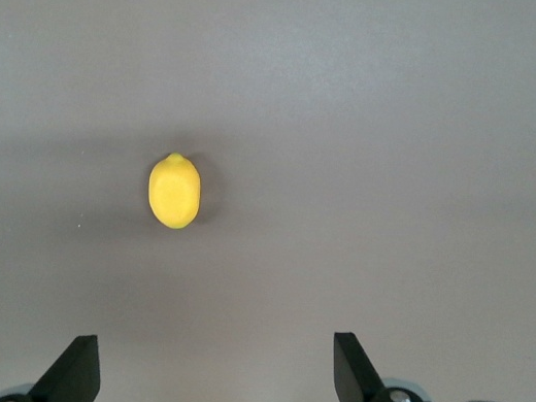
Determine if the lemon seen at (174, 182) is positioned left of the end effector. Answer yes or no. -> yes
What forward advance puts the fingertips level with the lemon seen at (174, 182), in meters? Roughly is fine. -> 0.31 m
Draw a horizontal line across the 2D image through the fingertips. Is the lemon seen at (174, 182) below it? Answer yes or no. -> no
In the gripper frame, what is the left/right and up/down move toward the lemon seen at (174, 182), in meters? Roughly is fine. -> 0.07 m left / 0.04 m up
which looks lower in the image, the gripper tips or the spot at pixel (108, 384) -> the spot at pixel (108, 384)
